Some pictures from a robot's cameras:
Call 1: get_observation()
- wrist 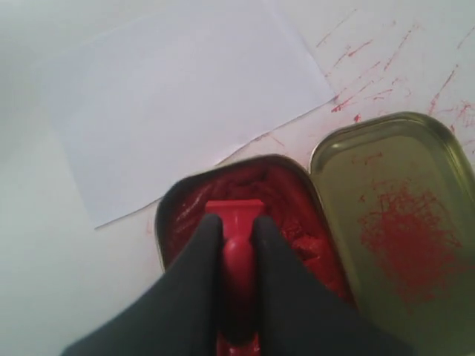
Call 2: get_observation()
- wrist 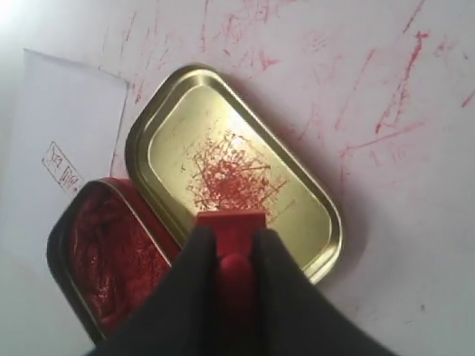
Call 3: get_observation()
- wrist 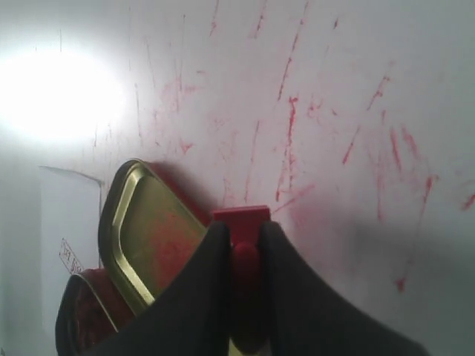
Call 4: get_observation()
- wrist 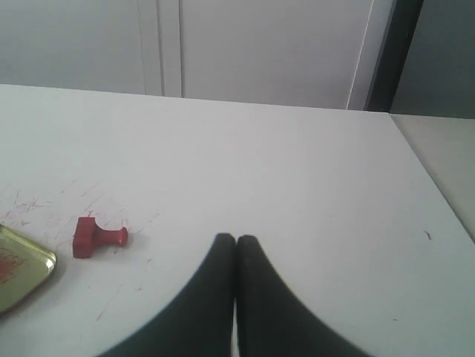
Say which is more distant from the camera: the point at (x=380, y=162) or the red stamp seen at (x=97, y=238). point at (x=380, y=162)
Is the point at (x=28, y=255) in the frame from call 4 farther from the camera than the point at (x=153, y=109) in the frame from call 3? Yes
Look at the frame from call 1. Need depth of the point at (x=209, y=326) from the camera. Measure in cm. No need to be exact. 9
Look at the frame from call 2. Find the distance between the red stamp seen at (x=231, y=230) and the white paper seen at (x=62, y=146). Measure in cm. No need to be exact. 22
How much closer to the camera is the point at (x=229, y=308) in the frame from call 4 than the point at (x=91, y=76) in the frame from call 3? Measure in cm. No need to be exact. 18
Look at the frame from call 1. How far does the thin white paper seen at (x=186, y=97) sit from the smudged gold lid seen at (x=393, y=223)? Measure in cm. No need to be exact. 13
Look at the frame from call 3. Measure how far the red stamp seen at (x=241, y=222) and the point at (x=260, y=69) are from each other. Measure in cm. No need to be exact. 8
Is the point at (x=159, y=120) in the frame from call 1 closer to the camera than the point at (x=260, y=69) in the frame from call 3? No
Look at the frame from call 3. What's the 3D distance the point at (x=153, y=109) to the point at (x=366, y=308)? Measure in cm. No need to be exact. 15
